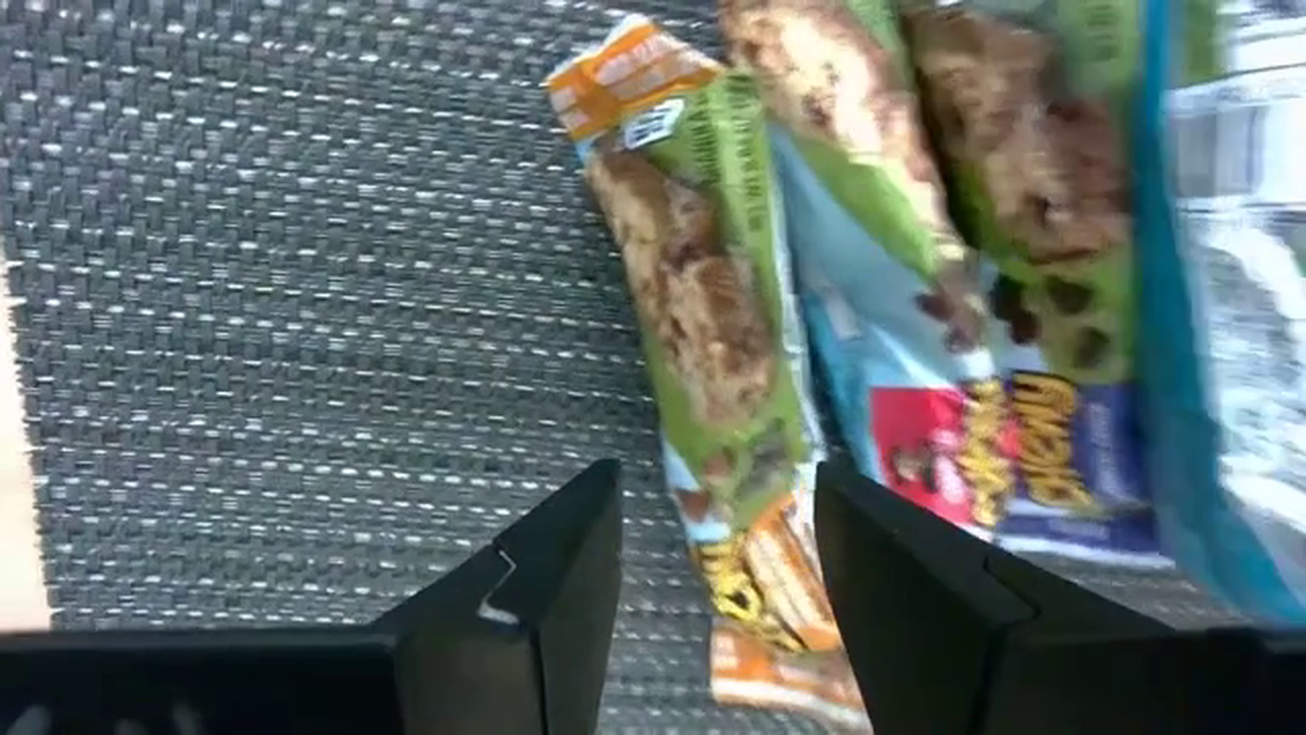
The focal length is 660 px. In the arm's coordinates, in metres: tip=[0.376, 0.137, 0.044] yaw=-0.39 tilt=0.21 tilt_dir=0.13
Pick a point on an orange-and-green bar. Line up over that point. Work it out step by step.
Orange-and-green bar: pixel (702, 337)
Going straight down, the gripper lands at: (710, 475)
Offset right in the image ≈ -0.003 m
Offset up in the image ≈ 0.025 m
Image right, in the arm's axes = (cos(yaw), sin(yaw)) = (cos(-0.39), sin(-0.39)) = (0.925, -0.380)
Image up, in the arm's axes = (-sin(yaw), cos(yaw)) = (0.380, 0.925)
Move = offset right * image right + offset up * image up = -0.003 * (0.925, -0.380) + 0.025 * (0.380, 0.925) = (0.007, 0.024) m
Target = tip + move = (0.376, 0.137) + (0.007, 0.024) = (0.383, 0.161) m
Distance to move = sqrt(0.007^2 + 0.024^2) = 0.025 m
Already lined up (within 0.02 m)? 0.025 >= 0.02, so no
